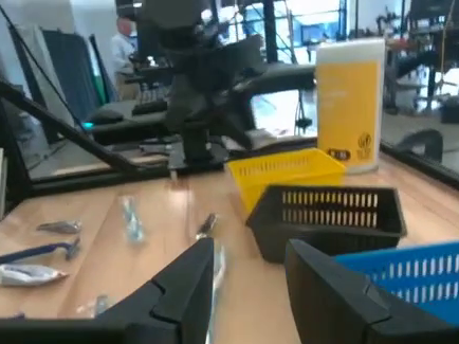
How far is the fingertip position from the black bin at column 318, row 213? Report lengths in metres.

roughly 0.362 m

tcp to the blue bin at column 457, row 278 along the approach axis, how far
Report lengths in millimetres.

roughly 150 mm

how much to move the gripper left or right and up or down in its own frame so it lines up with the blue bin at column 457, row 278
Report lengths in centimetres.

right: 18.9 cm and down: 11.5 cm

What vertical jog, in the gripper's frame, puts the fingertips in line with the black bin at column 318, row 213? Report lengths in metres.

down: 0.128 m

